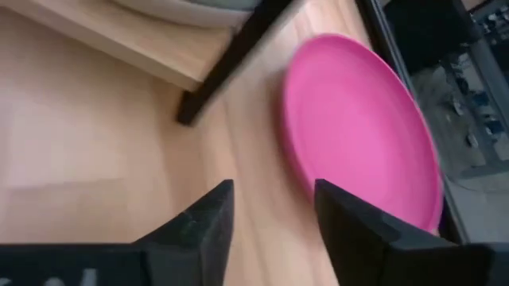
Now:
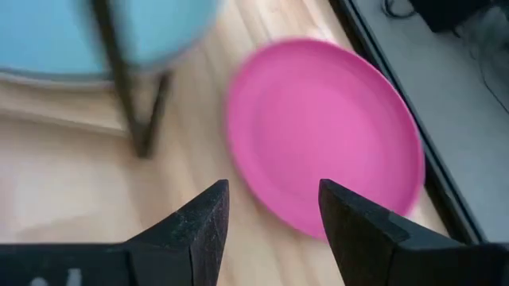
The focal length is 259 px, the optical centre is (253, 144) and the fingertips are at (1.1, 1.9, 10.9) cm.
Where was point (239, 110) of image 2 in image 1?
[288, 96]
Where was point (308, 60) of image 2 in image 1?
[343, 60]
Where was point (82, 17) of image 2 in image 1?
out of view
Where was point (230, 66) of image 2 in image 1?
[280, 59]
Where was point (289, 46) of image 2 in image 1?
[332, 43]
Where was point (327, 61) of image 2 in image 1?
[358, 63]
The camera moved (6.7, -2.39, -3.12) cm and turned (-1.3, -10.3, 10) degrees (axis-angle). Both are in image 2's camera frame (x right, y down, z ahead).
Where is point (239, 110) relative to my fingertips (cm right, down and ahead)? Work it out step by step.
In image 1: (288, 96)
Lens distortion: small
Without the rotation = (288, 96) rotated by (1.3, 10.3, -10) degrees = (327, 78)
Disparity in x = 327 - 239 = 88 px
Pixels from centre = 327 - 253 = 74 px
Depth = (focal length × move right - pixels from centre × move ahead) / disparity = (259 × 6.7 - 74 × (-3.12)) / 88 = (1735.3 - (-230.88)) / 88 = 1966.18 / 88 = 22.3 cm
Right of the camera = (x - centre x) × depth / focal length = (239 - 253) × 22.3 / 259 = -1.2 cm
Down from the camera = (y - centre y) × depth / focal length = (110 - 144) × 22.3 / 259 = -2.9 cm
From the fingertips = (right, down, depth) - fingertips = (-1.2, -2.9, 22.3) - (1.1, 1.9, 10.9) = (-2.3, -4.8, 11.4) cm
If I closed now, would that point be between the fingertips? no
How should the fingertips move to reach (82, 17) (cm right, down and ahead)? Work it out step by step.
In image 1: out of view, so can't triangulate
Depth by eye ≈ 17.3 cm
Right of the camera ≈ -11.6 cm
Down from the camera ≈ -8.6 cm
From the fingertips = (right, down, depth) - fingertips = (-11.6, -8.6, 17.3) - (1.1, 1.9, 10.9) = (-12.7, -10.5, 6.4) cm
If I closed now, would that point be between the fingertips? no
